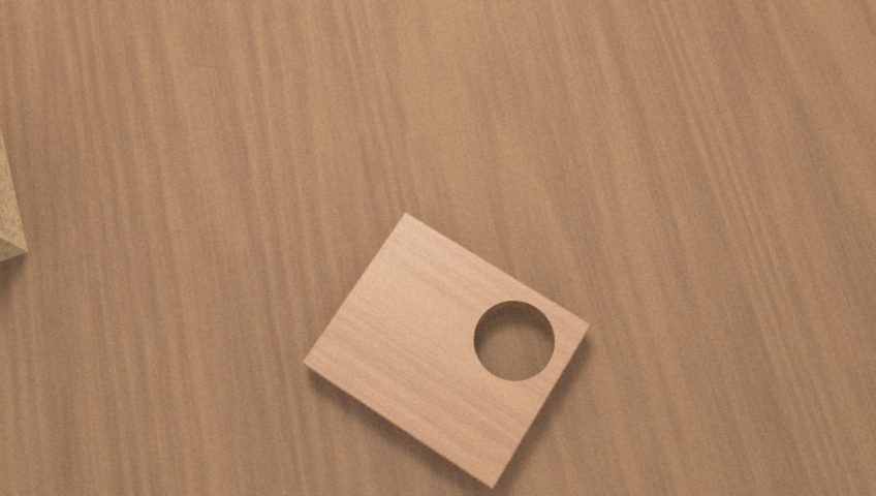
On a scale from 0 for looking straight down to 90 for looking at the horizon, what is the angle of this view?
16 degrees
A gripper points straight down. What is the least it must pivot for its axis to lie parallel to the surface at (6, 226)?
0 degrees
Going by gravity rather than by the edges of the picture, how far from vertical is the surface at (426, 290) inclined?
90 degrees
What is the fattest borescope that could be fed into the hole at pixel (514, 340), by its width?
3 centimetres
